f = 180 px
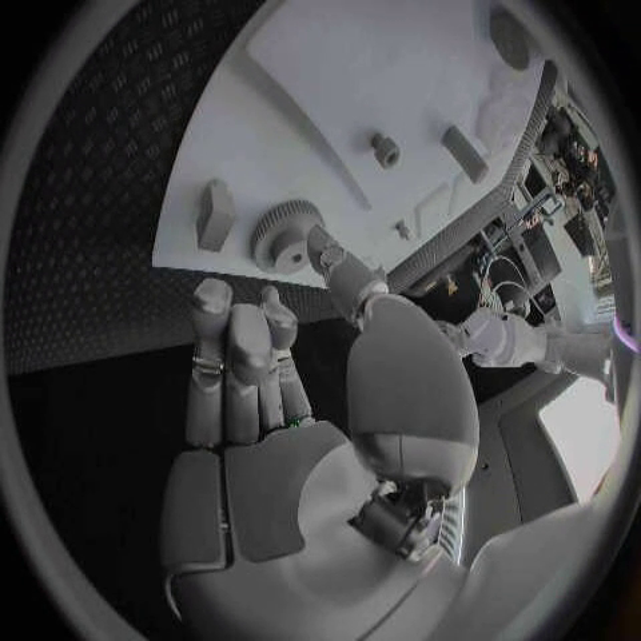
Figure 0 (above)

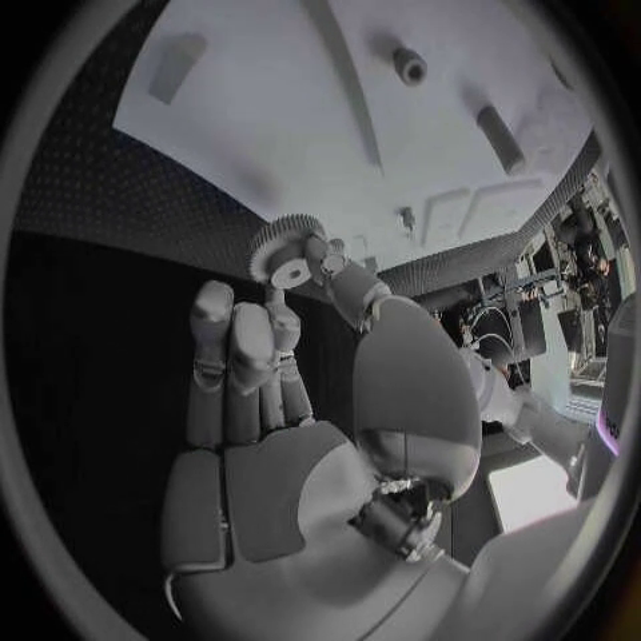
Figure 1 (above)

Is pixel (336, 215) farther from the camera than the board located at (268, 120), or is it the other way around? pixel (336, 215)
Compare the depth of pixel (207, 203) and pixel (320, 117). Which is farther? pixel (207, 203)
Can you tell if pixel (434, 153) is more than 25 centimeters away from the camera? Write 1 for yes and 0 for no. 0
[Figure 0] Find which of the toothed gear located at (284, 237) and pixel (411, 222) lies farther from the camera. pixel (411, 222)
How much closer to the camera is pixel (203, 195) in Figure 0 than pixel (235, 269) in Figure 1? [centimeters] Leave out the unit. 16.7
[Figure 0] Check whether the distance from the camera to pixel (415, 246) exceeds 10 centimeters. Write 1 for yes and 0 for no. 1
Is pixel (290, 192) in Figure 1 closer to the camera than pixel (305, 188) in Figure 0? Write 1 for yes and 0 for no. 0
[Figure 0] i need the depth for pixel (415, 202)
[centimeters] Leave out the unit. 17.7
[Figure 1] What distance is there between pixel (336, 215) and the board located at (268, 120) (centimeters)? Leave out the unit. 11.0
